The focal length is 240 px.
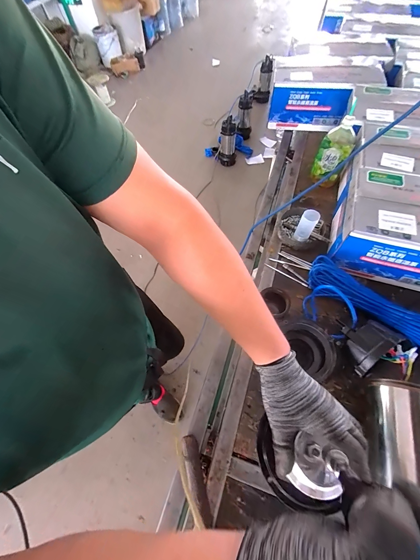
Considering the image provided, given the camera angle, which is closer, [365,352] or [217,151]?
[365,352]

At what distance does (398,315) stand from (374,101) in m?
0.757

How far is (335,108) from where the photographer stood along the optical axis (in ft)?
3.025

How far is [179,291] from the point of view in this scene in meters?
1.394

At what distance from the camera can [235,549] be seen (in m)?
0.185

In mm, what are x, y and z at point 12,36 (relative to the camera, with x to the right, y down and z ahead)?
(-136, -168, 167)

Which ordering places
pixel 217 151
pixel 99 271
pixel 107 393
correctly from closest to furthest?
1. pixel 99 271
2. pixel 107 393
3. pixel 217 151

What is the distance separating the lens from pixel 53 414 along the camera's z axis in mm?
243

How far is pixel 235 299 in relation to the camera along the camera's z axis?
324mm

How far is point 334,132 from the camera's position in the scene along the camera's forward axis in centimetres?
74.5

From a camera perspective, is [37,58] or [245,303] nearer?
[37,58]

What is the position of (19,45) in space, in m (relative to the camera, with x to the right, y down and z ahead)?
(-0.134, -0.166, 0.170)

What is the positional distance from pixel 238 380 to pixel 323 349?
20.4 centimetres

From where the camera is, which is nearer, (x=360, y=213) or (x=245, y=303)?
(x=245, y=303)

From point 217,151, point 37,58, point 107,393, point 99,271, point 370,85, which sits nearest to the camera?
point 37,58

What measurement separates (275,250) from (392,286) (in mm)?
335

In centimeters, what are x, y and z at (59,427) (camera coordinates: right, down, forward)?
(-16.0, 15.7, 25.7)

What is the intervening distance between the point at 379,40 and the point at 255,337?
146.4 cm

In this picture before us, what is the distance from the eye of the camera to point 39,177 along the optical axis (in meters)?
0.191

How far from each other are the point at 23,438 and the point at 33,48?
12.51 inches

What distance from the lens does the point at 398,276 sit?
634mm

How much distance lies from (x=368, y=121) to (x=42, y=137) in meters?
0.936

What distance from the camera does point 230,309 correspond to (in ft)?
1.076
